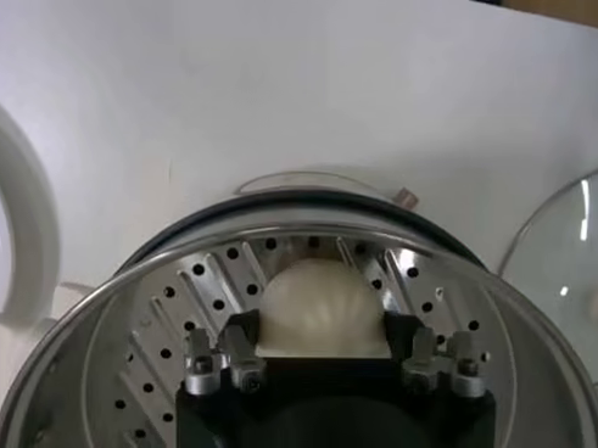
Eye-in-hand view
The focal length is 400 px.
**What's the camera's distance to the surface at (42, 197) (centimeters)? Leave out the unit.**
36.7

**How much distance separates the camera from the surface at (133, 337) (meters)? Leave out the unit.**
0.246

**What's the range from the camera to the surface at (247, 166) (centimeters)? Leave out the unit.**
36.4

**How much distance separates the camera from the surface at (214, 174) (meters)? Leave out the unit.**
0.365

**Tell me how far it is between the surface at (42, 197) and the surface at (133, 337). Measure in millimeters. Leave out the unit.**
204

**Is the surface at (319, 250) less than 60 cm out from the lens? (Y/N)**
Y.

